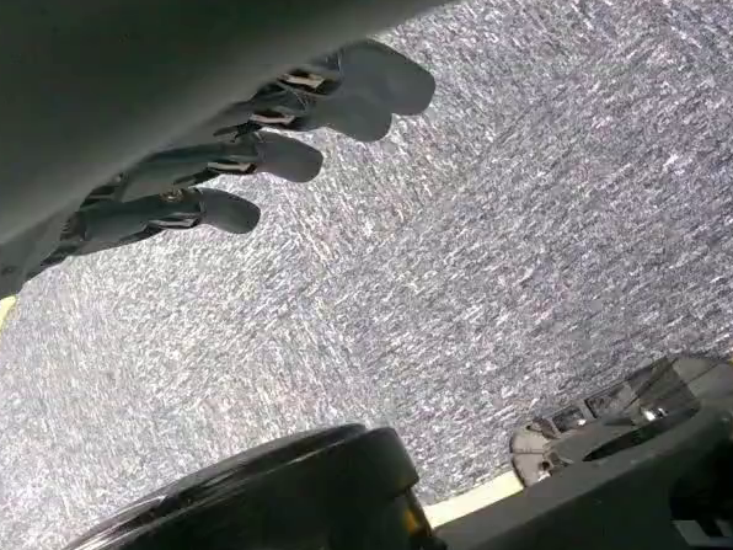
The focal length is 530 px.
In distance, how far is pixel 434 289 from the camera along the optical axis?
506mm

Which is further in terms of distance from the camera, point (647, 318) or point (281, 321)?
point (281, 321)

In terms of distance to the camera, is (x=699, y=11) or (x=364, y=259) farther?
(x=364, y=259)

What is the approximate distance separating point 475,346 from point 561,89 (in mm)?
228

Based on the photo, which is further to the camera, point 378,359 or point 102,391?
point 102,391

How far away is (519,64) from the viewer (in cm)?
45.2

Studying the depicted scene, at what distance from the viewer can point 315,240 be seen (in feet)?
1.869

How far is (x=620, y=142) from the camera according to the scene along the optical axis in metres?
0.421

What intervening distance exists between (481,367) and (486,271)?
8.9cm

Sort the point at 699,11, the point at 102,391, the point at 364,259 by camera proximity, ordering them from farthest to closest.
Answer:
the point at 102,391 → the point at 364,259 → the point at 699,11

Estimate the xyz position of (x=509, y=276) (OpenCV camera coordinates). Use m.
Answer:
(0.122, 0.001, 0.469)

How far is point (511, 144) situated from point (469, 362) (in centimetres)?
19.8

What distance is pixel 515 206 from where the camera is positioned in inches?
18.19

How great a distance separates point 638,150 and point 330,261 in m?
0.294

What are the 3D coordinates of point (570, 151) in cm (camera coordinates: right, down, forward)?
(16.1, -9.8, 43.9)

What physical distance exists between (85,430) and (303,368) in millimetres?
493

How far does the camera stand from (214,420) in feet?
2.228

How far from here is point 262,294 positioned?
0.613 metres

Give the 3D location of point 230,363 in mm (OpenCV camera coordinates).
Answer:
(-173, 112, 652)

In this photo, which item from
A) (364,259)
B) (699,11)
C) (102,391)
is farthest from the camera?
(102,391)

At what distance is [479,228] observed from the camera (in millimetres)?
479

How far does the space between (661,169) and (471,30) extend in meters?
0.194

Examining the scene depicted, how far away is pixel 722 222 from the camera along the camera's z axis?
1.300ft
